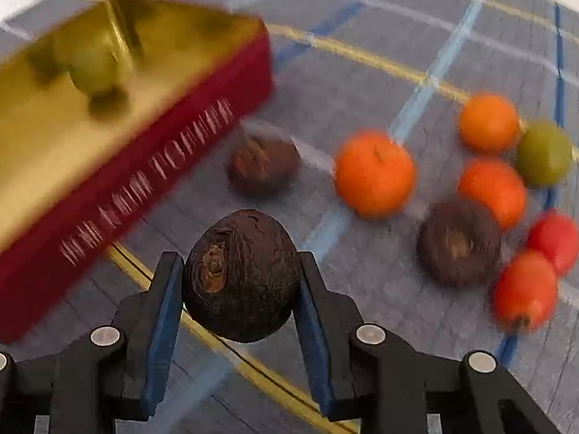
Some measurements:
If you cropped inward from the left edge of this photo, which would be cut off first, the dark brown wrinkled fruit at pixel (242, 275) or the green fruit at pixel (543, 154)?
the dark brown wrinkled fruit

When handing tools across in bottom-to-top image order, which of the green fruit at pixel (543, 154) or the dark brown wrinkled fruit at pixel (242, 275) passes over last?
the green fruit

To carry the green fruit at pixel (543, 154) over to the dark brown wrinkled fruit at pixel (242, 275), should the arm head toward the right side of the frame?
no

